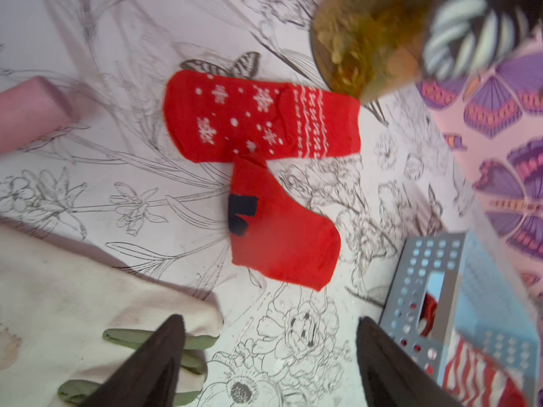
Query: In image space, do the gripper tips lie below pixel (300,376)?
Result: No.
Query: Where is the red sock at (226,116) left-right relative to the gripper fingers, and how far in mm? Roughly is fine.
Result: 43 millimetres to the left.
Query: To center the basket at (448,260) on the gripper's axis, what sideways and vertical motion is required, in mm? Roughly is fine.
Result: 223 millimetres to the right / 105 millimetres down.
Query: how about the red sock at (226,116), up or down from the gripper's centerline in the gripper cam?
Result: Up.
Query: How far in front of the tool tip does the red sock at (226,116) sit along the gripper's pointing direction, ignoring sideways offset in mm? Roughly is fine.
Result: 171 millimetres.
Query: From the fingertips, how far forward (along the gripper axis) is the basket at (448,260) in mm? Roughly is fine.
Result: 160 millimetres.
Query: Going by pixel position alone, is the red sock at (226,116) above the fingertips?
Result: Yes.
